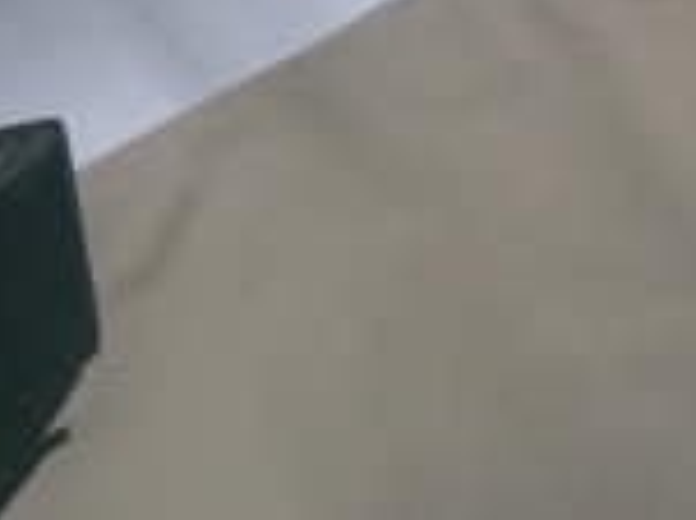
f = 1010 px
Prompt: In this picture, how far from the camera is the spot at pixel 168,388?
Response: 8.8 inches

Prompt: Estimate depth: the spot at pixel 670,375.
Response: 8.1 inches

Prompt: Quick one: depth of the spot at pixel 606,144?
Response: 9.6 inches

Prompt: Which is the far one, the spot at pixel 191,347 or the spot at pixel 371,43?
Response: The spot at pixel 371,43

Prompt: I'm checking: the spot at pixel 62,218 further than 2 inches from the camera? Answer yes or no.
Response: Yes

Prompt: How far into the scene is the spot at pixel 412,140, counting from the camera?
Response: 10.1 inches

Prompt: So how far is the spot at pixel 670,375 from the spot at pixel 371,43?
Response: 5.0 inches

